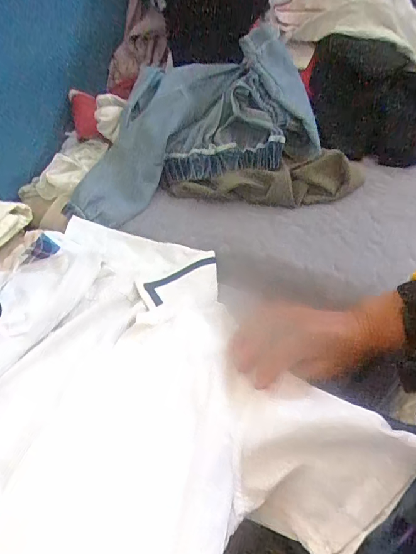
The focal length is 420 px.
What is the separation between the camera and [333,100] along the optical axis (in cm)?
97.0

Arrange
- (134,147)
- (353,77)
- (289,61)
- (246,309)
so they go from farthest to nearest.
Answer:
(353,77) > (289,61) > (134,147) > (246,309)

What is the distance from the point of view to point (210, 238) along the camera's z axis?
0.598 m

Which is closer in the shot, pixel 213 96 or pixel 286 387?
pixel 286 387

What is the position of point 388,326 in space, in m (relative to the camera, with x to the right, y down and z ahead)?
(0.170, 0.047, 0.397)

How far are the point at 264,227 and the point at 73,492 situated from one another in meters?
0.402

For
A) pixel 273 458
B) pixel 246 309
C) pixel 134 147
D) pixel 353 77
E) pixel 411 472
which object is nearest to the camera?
pixel 411 472

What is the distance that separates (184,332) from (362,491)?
9.13 inches

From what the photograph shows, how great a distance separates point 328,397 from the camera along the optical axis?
375 mm

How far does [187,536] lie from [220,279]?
0.289m

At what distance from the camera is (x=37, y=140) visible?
2.604 feet

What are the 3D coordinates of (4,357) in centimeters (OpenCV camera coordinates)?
(-20.7, 8.1, 42.7)

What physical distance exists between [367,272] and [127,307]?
0.307 metres

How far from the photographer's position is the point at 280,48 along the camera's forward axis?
74.5 centimetres

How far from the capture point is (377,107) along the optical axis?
0.940 meters

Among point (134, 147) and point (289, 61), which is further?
point (289, 61)

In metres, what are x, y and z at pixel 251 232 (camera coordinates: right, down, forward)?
(0.061, -0.063, 0.594)

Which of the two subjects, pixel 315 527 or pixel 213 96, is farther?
pixel 213 96

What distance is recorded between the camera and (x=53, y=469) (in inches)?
14.67

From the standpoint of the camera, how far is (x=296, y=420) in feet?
1.230

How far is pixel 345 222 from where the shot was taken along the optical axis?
59.1cm

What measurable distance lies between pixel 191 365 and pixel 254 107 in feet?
1.406

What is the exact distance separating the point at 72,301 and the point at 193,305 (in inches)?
5.91
